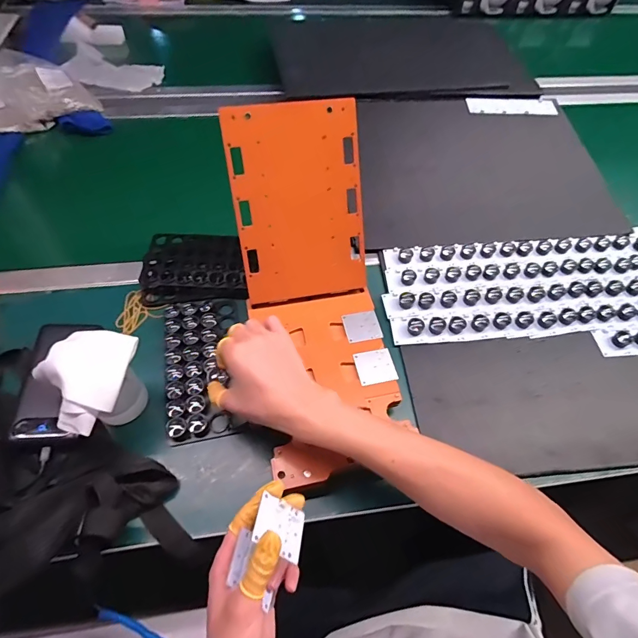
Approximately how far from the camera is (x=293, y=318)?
51.6cm

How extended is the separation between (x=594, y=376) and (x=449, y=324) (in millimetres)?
199

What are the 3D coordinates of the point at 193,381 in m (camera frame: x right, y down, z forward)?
(-0.156, 0.078, 0.484)

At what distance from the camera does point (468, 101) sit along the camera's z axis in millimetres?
775

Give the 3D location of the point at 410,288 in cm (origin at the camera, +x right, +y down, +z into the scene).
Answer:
(13.9, -4.7, 58.8)

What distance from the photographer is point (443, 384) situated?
1.652ft

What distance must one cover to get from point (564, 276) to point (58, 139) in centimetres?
95.0

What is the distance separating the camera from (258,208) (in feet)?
1.564

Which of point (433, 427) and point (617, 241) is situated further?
point (617, 241)

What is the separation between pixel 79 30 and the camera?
87.9 cm

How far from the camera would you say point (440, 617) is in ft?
1.577

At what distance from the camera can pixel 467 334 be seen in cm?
54.8

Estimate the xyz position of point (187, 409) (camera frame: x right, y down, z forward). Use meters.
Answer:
(-0.157, 0.108, 0.465)

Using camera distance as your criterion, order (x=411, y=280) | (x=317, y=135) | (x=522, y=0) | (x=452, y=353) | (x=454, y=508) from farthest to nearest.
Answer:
(x=522, y=0) → (x=411, y=280) → (x=452, y=353) → (x=317, y=135) → (x=454, y=508)

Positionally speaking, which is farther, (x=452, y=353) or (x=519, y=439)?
(x=452, y=353)

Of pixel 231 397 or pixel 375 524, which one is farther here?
pixel 375 524

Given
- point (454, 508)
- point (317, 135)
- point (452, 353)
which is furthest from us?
point (452, 353)

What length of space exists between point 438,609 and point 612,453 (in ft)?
0.941

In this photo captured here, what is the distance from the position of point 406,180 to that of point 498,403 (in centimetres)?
58.1

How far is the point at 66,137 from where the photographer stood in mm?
760

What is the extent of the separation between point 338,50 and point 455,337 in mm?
727

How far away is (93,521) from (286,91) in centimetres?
82.3

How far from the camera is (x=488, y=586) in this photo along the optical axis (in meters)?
0.577
